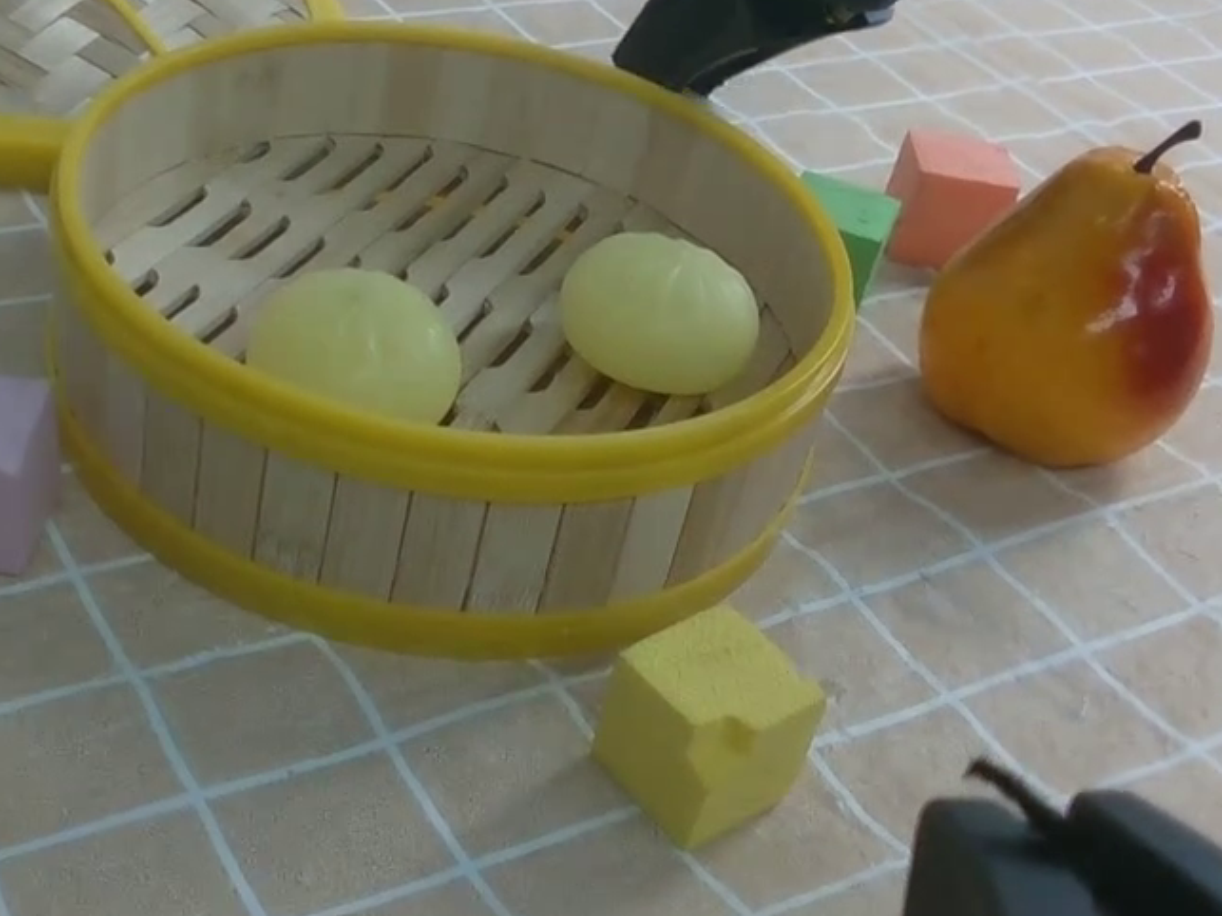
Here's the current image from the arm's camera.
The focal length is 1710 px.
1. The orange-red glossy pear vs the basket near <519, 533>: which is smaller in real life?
the orange-red glossy pear
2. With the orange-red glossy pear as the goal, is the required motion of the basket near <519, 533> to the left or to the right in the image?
right
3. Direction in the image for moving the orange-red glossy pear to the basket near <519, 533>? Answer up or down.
down
